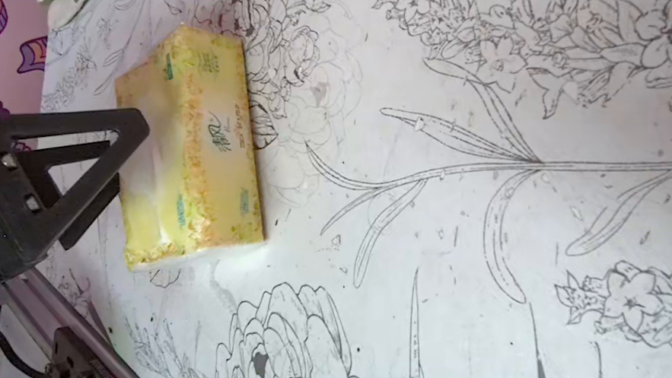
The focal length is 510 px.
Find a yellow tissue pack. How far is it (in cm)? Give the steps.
Location: (189, 178)
Opposite edges: (171, 35), (195, 251)
Span in the image = √((195 − 171)² + (251 − 35)²) = 217 px
True span ≈ 11.8 cm
Depth = focal length × true span / span in the image = 510 × 11.8 / 217 = 27.7 cm
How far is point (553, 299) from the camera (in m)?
0.193
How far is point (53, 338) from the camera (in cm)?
48.5
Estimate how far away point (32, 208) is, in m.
0.227
